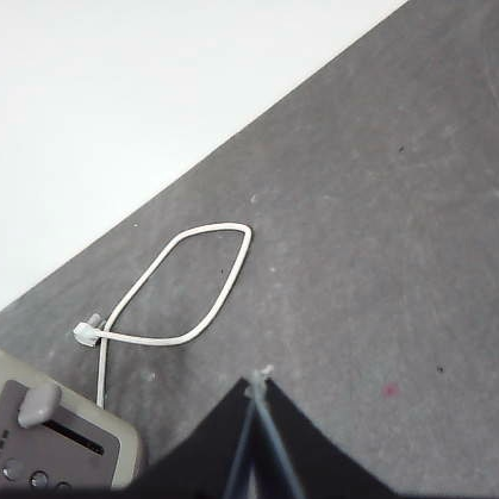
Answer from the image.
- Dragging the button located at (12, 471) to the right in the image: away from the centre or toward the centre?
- Toward the centre.
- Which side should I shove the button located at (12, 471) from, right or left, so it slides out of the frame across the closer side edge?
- Right.
